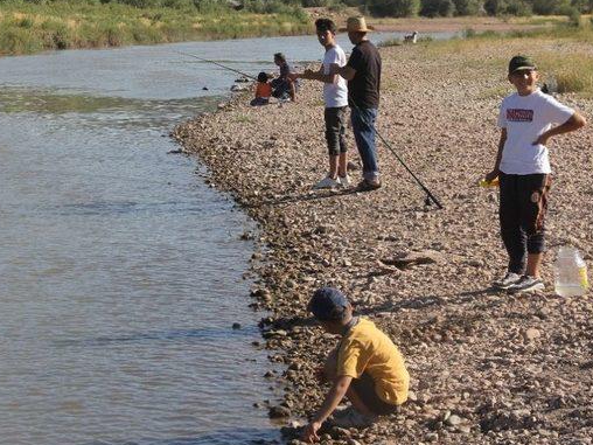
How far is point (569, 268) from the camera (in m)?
8.375
